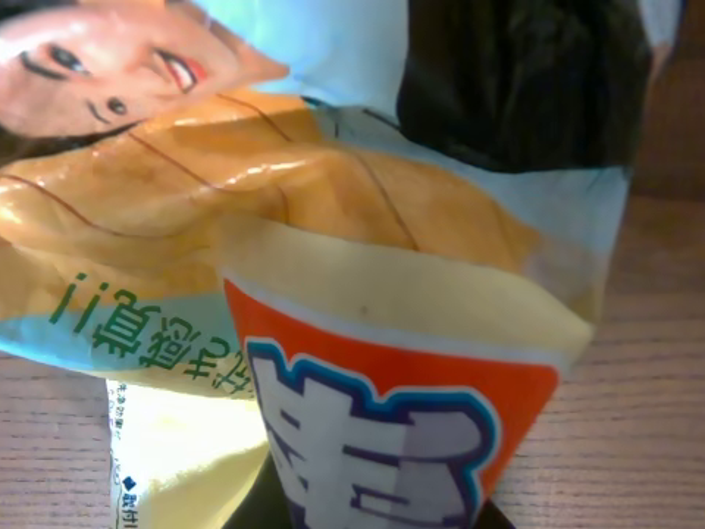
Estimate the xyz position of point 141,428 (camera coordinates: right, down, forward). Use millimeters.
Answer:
(-51, 40, 115)

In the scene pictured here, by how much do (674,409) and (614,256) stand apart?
1.71 inches

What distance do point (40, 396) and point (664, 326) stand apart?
152mm

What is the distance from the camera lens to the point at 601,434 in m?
0.118

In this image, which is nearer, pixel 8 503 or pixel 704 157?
pixel 704 157

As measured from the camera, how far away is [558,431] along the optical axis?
11.8cm

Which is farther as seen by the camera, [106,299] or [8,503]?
[8,503]

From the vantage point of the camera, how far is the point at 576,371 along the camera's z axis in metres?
0.113

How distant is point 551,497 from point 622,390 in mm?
35

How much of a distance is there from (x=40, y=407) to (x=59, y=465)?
1.8 cm

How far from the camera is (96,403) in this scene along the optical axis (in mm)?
120

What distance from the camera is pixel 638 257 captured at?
4.09 inches

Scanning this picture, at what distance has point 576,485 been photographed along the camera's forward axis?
0.123 m

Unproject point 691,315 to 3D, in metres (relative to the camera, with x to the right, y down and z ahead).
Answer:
(0.076, 0.011, 0.107)

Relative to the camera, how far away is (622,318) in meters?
0.108

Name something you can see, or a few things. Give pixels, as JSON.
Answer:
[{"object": "crinkled snack bag", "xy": [322, 265]}]

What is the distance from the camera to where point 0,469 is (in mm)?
127

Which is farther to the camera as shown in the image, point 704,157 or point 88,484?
point 88,484
